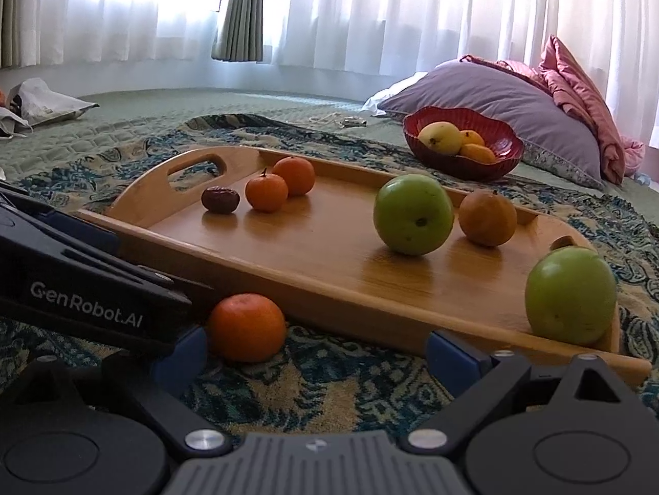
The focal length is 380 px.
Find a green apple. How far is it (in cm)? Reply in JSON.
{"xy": [412, 208], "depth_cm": 24.5}
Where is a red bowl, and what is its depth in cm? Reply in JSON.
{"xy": [508, 148], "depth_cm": 59.5}
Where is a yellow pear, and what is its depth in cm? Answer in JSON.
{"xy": [443, 137], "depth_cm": 56.8}
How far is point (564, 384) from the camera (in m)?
0.07
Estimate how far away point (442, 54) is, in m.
1.50
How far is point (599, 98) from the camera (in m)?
0.86
